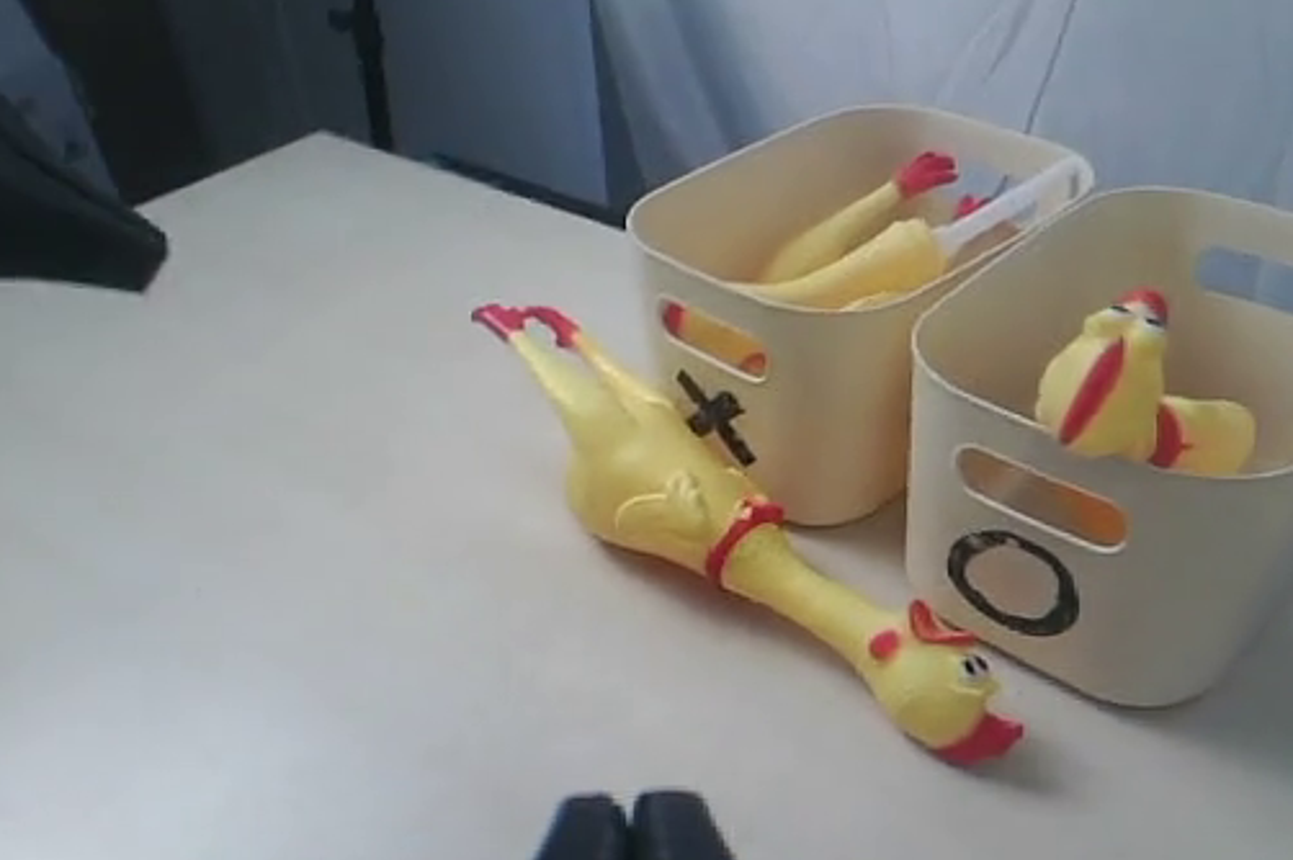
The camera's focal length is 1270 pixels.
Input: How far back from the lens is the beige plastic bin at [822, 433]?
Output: 25.3 inches
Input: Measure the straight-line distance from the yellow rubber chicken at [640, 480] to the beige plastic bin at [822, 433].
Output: 3.8 inches
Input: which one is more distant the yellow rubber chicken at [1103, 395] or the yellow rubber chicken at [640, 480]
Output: the yellow rubber chicken at [640, 480]
